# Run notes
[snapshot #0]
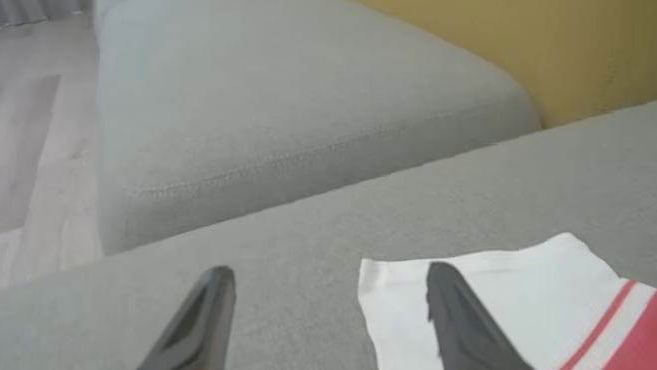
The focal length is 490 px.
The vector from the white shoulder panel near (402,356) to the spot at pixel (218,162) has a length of 34.8 cm.
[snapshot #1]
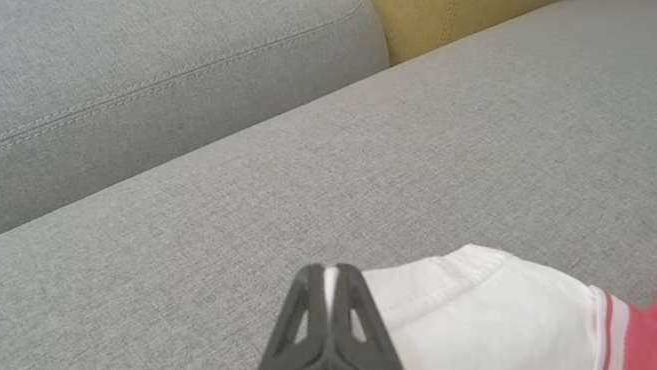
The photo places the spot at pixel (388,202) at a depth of 27.0 cm.
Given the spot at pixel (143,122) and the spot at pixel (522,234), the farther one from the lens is the spot at pixel (143,122).
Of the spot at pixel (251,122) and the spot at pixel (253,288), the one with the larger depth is the spot at pixel (251,122).
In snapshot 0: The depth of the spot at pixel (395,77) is 63.7 cm.
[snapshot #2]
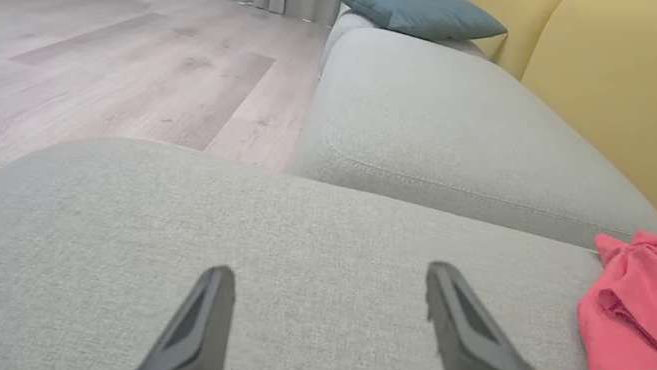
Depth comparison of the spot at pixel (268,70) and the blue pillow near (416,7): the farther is the spot at pixel (268,70).
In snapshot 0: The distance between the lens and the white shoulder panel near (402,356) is 23.9 cm.
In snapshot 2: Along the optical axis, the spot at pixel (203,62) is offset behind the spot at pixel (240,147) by 64.4 cm.
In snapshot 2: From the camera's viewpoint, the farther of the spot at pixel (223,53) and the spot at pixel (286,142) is the spot at pixel (223,53).
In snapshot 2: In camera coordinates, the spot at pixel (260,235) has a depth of 35.1 cm.
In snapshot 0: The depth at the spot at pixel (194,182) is 51.6 cm.
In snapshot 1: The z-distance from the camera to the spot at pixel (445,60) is 41.4 cm.
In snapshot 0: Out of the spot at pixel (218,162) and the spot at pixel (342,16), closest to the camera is the spot at pixel (218,162).
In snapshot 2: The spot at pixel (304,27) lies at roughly 335.7 cm from the camera.
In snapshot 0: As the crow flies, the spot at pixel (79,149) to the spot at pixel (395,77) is 110.6 cm.
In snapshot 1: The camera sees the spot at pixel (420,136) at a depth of 31.8 cm.
